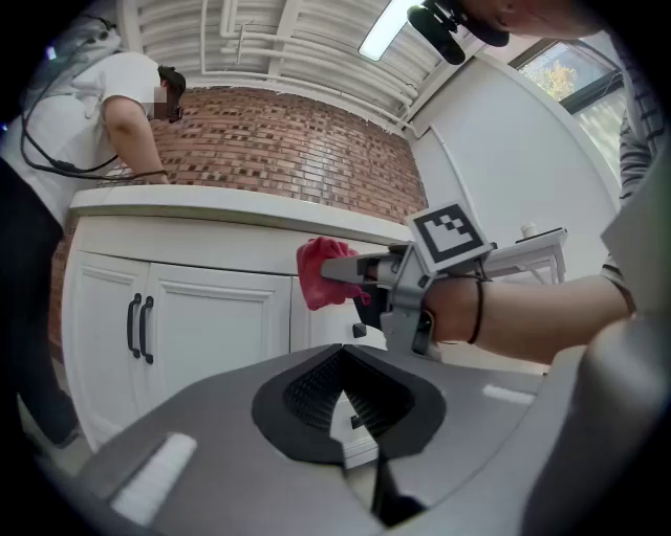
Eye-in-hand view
The estimated depth of the surface at x=382, y=178 from the camera is 1187 millimetres.
From where the picture was taken, the cloth at pixel x=311, y=280 is about 213 millimetres away.
In terms of distance to the camera, between the surface at x=437, y=156 and the surface at x=449, y=282 the larger belongs to the surface at x=437, y=156.
Measured point to point, the cloth at pixel x=311, y=280 and the surface at x=233, y=161 are 1052 millimetres apart.
